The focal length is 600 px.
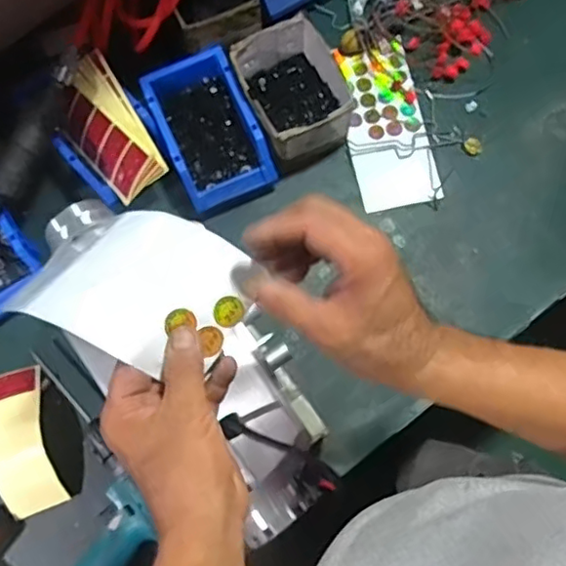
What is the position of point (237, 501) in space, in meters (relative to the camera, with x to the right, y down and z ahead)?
(-0.028, 0.135, 0.371)

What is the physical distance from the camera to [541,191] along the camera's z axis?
80.5 cm

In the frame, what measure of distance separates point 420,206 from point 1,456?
60.3 centimetres

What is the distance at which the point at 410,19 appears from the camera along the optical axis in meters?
0.827

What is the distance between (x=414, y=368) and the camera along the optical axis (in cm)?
38.0

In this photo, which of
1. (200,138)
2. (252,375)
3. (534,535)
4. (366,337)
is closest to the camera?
(534,535)

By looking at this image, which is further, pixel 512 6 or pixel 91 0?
pixel 512 6

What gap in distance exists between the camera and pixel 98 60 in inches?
30.46

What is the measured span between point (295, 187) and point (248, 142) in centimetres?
8.6

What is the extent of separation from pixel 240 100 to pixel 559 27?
1.542 ft

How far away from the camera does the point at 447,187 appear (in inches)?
31.57

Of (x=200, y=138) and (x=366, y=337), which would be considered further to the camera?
(x=200, y=138)

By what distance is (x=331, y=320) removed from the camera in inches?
14.89

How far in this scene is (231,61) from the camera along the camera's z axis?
764 millimetres

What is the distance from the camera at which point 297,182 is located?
0.817 metres

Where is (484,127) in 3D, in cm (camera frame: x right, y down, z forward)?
(27.4, -21.1, 82.3)

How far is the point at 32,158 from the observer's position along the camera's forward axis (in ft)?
2.375

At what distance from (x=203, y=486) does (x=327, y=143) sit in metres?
0.556

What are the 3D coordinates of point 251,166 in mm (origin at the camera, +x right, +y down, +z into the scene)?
(-42, -155, 804)

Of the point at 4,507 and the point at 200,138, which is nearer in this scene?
the point at 4,507

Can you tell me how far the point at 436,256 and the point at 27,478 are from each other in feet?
1.878

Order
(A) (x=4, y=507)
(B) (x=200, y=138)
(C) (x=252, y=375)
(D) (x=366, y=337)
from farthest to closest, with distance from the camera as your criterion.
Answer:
(B) (x=200, y=138), (A) (x=4, y=507), (C) (x=252, y=375), (D) (x=366, y=337)

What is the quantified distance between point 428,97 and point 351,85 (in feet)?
0.360
